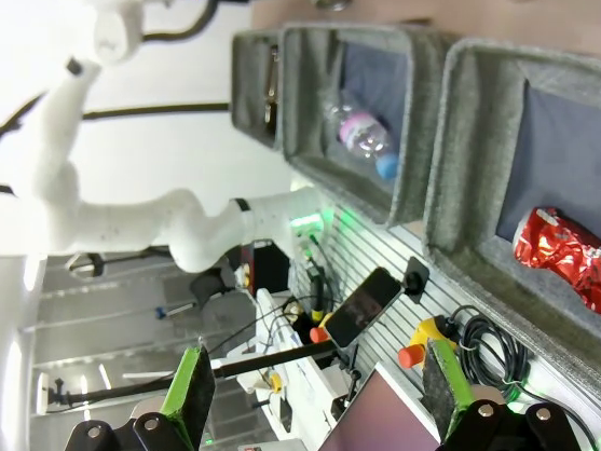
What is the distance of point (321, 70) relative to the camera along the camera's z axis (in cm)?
60.9

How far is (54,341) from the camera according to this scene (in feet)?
10.447

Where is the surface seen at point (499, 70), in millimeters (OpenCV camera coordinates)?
(187, -149, 320)

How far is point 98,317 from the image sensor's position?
11.875 ft

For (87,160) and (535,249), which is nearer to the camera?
(535,249)

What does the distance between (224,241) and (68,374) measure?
9.888ft

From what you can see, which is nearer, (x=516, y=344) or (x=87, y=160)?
(x=516, y=344)

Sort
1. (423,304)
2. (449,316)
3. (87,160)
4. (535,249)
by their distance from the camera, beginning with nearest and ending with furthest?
1. (535,249)
2. (449,316)
3. (423,304)
4. (87,160)

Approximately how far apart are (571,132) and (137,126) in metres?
1.381

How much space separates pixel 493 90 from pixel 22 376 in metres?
3.895

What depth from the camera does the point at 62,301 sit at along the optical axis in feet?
12.046

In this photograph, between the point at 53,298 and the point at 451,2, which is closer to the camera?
the point at 451,2

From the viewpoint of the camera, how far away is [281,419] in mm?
1205

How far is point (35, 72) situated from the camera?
1072 millimetres

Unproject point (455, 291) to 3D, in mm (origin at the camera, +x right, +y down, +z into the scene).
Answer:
(265, 112, 629)

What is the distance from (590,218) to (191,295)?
4262 mm

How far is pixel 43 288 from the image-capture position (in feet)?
12.330

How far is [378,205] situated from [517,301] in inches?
8.52

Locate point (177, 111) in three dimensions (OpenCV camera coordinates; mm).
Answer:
(-448, -417, 1349)

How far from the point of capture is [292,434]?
1.170 m

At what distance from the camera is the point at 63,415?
2.562 metres

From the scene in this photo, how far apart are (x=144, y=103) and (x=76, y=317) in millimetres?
3141

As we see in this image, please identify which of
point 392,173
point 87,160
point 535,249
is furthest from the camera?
point 87,160
